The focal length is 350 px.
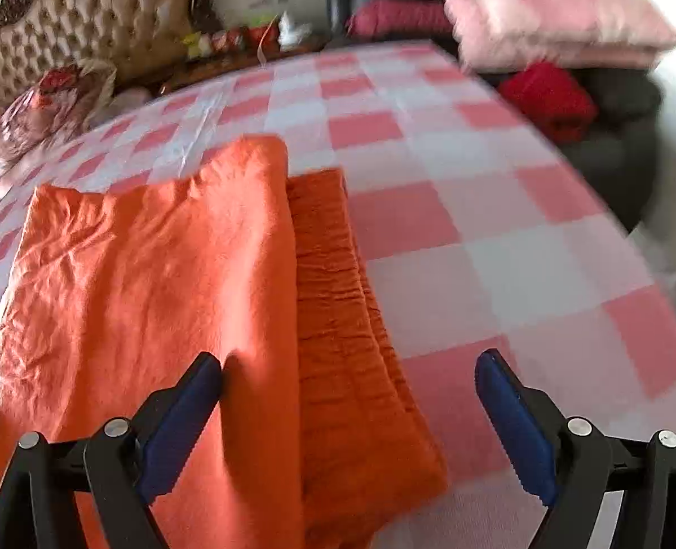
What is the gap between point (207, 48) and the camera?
1.08m

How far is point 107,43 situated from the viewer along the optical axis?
106.9cm

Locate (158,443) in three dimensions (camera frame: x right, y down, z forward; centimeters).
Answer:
(-4.3, 4.0, 6.7)

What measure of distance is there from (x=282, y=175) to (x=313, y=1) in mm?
1437

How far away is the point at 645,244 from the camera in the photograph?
22.54 inches

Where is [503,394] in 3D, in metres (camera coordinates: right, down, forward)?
(0.046, 0.034, 0.086)

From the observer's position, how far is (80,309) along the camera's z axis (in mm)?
147

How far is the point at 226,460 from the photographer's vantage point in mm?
87

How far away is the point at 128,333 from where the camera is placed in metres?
0.14

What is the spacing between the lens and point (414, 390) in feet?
0.42

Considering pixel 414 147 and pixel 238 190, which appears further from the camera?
pixel 414 147

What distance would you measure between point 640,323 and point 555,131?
60.7cm

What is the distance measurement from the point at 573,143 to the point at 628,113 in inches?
8.07

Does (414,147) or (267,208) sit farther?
(414,147)

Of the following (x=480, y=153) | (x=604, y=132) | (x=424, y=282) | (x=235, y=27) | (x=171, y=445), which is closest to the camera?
(x=171, y=445)

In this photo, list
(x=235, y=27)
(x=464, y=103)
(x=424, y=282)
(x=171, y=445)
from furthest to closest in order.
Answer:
(x=235, y=27)
(x=464, y=103)
(x=424, y=282)
(x=171, y=445)

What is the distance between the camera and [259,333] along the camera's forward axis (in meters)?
0.10

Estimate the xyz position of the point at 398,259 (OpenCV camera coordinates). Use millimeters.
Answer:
(30, -7, 169)

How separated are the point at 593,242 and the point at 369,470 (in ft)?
0.54

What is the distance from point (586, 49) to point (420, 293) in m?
0.77

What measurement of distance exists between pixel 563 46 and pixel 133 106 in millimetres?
1545

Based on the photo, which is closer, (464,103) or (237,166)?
(237,166)

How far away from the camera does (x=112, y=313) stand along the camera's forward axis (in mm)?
143
